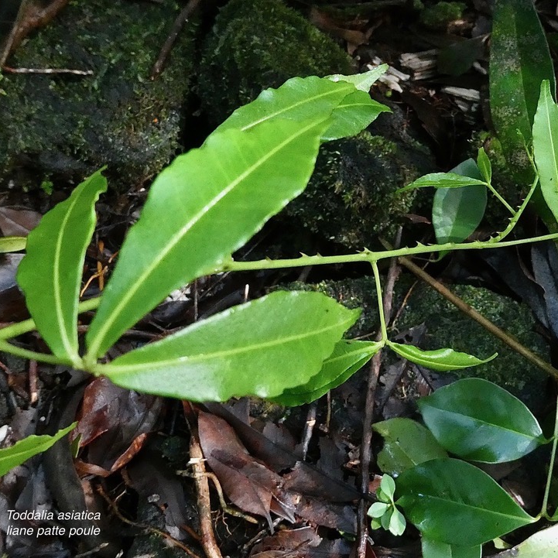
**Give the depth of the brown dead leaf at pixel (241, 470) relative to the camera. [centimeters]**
Roughly 33.0 centimeters.

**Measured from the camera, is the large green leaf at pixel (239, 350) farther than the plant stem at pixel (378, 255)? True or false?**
false

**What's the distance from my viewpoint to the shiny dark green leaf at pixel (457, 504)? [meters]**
The shiny dark green leaf at pixel (457, 504) sits about 0.310 meters away.

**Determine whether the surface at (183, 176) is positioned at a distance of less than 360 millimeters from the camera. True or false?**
true

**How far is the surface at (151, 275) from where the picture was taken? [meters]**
0.189 meters from the camera.

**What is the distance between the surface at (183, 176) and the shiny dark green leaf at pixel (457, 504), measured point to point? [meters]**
Roughly 0.214 meters in a straight line.

